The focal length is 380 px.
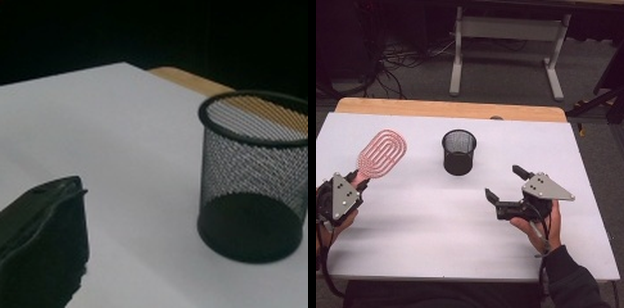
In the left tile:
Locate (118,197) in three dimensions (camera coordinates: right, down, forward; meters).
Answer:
(-0.028, 0.038, 0.335)

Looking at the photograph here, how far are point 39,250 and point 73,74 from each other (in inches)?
22.52

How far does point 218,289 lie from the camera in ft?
0.80

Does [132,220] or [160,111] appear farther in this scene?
[160,111]

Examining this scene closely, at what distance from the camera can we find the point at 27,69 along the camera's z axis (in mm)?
1313

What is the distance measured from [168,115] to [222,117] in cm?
21.8

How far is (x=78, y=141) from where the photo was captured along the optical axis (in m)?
0.43

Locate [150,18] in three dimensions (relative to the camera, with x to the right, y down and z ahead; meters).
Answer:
(-0.006, -0.509, 1.479)

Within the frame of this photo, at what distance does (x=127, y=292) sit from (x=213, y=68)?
4.712 ft

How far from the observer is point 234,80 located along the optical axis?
1.68 m

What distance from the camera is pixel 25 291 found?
6.9 cm

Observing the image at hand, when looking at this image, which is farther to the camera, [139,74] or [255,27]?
[255,27]

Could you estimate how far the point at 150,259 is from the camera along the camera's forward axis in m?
0.27

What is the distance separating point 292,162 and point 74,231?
0.17 meters

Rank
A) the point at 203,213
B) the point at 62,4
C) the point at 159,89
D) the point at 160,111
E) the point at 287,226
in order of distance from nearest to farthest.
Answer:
the point at 287,226 < the point at 203,213 < the point at 160,111 < the point at 159,89 < the point at 62,4

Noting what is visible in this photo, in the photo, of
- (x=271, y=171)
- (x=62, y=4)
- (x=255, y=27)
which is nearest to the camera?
(x=271, y=171)

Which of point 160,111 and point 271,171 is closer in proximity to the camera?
point 271,171

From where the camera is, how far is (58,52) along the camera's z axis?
1349 mm

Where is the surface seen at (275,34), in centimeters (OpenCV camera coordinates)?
(49.1, -48.5, 150.1)

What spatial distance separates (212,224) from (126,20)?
1284 millimetres

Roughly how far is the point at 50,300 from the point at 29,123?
41.1cm

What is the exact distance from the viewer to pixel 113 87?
57.5cm

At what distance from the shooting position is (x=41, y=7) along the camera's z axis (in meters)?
1.26
